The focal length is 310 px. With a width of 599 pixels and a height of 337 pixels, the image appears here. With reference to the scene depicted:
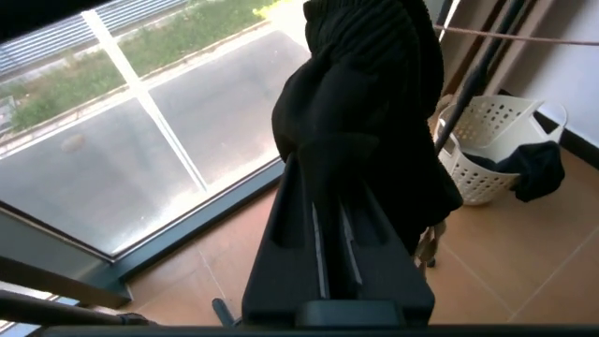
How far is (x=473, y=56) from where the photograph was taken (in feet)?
4.31

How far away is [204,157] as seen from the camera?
3.929 feet

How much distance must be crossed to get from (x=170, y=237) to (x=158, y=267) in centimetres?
13.3

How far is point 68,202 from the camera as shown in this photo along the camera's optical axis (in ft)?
3.11

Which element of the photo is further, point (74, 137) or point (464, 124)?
point (464, 124)

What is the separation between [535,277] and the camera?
1.10 m

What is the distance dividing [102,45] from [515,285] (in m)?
1.50

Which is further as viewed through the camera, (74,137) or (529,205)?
(529,205)

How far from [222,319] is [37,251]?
62.2 cm

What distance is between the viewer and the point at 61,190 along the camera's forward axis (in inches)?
35.59

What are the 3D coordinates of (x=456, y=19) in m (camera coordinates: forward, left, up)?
(1.190, -0.632, 0.589)

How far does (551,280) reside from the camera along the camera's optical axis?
1.09 m

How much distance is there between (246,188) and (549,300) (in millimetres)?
1234

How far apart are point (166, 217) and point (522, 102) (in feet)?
4.97

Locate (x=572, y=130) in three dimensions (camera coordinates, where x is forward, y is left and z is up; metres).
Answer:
(1.343, -1.236, 0.167)

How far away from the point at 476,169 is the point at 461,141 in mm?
421

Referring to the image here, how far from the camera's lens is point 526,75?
1.32 metres

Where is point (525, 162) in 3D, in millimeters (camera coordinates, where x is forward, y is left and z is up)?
(1031, -787, 19)

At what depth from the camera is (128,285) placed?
1240 millimetres

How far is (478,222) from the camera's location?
1236 millimetres

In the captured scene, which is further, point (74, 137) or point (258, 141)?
point (258, 141)
